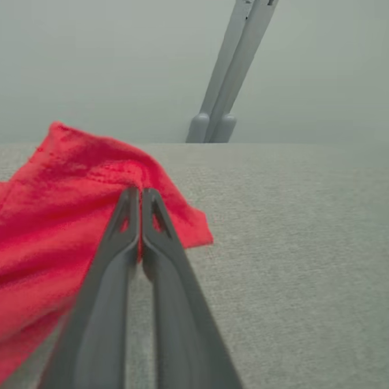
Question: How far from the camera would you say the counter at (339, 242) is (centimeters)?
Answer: about 30.0 cm

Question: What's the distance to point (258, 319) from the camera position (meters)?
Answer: about 0.220 m

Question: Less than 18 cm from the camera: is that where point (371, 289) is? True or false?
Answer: false

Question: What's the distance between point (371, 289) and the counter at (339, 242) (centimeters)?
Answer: about 4.7 cm

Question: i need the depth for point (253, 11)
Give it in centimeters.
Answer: about 50.1 cm

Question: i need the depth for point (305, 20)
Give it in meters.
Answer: about 0.542 m

